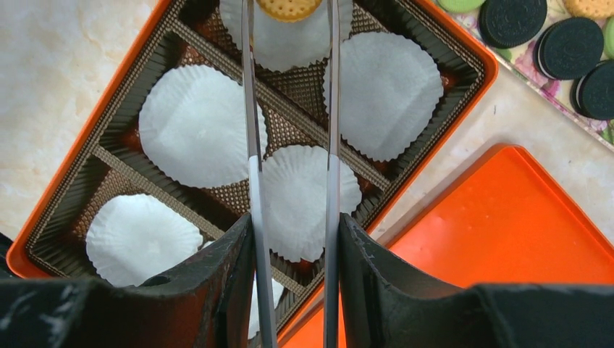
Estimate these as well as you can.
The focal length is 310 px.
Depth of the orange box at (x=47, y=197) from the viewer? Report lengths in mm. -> 214 mm
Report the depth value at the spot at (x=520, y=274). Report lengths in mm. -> 287 mm
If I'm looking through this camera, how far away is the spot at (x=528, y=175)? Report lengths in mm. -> 269 mm
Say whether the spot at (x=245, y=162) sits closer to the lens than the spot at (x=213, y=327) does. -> no
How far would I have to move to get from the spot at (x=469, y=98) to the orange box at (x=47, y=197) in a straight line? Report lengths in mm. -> 297 mm
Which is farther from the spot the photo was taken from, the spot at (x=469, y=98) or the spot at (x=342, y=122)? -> the spot at (x=342, y=122)
